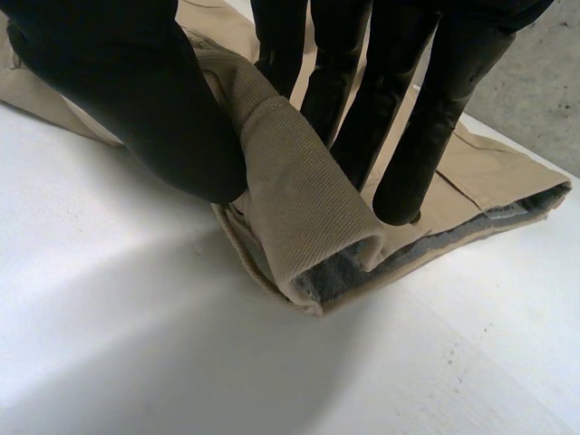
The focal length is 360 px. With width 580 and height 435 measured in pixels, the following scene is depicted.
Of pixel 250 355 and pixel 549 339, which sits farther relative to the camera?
pixel 549 339

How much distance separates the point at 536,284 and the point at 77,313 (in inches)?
9.90

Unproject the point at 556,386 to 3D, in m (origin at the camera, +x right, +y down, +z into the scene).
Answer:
(0.123, 0.078, 0.161)

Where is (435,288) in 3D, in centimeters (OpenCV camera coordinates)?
(7.9, 3.9, 18.8)

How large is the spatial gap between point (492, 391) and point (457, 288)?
5.7 cm

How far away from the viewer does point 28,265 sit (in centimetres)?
13.9

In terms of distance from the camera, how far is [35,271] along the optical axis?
13.7cm

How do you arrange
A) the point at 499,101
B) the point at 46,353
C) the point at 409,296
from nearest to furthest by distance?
1. the point at 46,353
2. the point at 409,296
3. the point at 499,101

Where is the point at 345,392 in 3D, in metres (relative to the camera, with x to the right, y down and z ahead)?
(0.022, 0.066, 0.131)

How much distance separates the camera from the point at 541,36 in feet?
1.755

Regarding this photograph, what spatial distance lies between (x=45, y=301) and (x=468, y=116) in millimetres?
666

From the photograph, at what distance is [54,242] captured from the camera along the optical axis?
149mm

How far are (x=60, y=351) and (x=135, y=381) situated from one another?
0.028m

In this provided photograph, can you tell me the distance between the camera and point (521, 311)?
0.195m

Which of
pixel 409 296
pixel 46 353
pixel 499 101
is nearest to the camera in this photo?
pixel 46 353

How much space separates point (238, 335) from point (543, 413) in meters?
0.131

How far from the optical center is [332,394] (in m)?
0.129

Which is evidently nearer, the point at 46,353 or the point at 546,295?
the point at 46,353

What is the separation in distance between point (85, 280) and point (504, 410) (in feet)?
0.572

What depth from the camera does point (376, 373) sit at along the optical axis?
0.139 m

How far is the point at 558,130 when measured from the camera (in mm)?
552

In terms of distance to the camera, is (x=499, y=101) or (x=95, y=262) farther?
(x=499, y=101)

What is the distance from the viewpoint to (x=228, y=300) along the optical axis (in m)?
0.149
